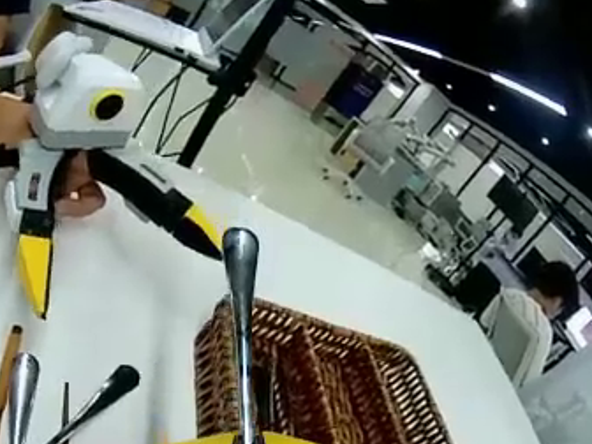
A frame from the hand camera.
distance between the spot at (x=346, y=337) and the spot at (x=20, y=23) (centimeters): 99
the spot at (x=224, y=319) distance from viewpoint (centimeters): 26
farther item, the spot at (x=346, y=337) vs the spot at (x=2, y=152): spot at (x=346, y=337)
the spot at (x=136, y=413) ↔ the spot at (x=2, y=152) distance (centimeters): 22
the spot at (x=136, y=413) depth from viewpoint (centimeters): 21
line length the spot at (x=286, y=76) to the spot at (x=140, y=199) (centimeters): 544
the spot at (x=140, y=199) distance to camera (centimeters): 27
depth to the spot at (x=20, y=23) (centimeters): 64
